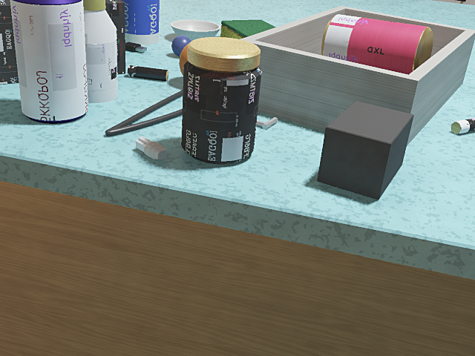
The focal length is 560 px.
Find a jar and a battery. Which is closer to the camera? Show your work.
Jar: at (220, 99), depth ≈ 47.9 cm
Battery: at (148, 73), depth ≈ 70.3 cm
Depths: 47.9 < 70.3
Closer: jar
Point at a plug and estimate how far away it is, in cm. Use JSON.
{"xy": [151, 148], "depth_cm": 50.7}
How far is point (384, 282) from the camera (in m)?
1.47
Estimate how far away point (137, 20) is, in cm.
83.5
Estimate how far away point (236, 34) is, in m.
0.87
